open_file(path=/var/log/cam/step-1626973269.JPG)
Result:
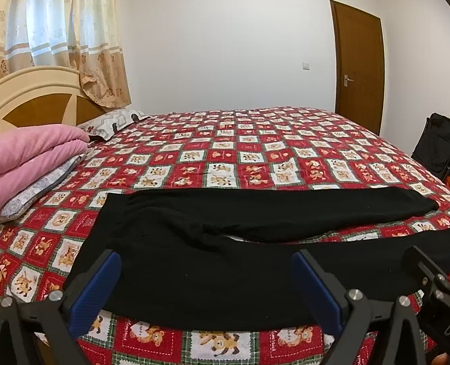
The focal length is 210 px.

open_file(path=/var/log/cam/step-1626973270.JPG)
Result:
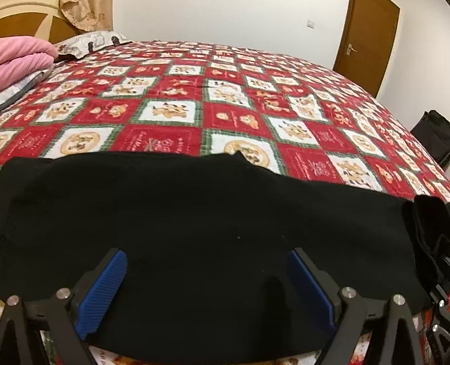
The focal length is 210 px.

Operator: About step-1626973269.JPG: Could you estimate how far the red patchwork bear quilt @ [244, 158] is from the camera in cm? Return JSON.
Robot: {"answer_cm": 65.6}
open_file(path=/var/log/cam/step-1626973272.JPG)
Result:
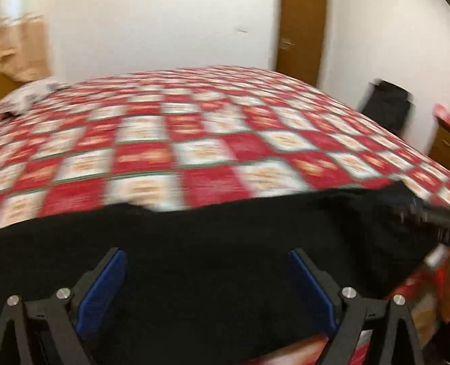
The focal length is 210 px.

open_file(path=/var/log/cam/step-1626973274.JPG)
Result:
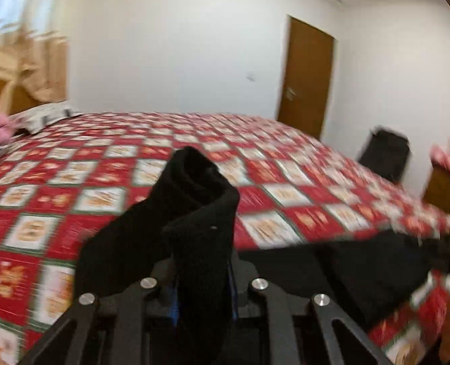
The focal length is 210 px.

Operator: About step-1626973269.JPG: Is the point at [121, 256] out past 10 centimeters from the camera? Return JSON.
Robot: {"answer": true}
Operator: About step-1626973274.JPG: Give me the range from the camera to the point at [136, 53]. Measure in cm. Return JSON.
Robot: {"answer_cm": 167.2}
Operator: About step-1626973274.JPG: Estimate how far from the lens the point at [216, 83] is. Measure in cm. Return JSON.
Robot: {"answer_cm": 215.5}
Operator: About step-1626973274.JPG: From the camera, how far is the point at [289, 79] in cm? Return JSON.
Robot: {"answer_cm": 235.4}
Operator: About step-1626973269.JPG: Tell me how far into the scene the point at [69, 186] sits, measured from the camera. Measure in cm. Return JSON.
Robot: {"answer_cm": 53.0}
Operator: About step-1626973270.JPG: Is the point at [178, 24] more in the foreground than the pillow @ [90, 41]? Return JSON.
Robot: {"answer": false}
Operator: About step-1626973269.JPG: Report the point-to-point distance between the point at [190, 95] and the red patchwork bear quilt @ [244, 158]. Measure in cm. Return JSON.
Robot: {"answer_cm": 178.0}
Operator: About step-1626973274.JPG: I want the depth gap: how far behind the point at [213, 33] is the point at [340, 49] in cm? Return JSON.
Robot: {"answer_cm": 37.6}
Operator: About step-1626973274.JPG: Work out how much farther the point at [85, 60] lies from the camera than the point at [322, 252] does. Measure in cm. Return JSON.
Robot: {"answer_cm": 119.9}
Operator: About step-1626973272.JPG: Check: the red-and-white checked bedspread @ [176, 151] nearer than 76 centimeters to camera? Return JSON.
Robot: {"answer": true}
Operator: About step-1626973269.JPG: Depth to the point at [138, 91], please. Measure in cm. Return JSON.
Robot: {"answer_cm": 199.5}
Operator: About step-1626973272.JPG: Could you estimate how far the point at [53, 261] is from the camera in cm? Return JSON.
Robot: {"answer_cm": 12.9}
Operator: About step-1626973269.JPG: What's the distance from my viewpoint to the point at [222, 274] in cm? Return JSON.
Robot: {"answer_cm": 27.1}
